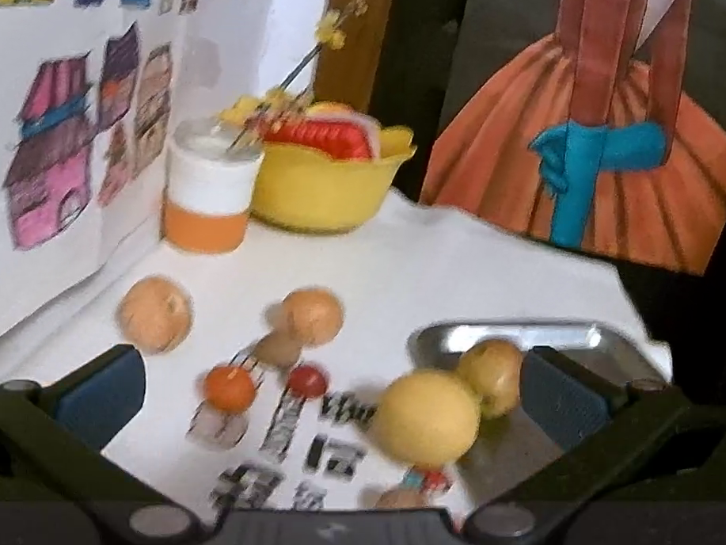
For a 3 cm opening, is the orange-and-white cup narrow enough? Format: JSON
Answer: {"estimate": false}
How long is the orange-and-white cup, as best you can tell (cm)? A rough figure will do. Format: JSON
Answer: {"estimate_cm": 12}
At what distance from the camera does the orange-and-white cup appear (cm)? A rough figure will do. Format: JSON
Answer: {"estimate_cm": 49}
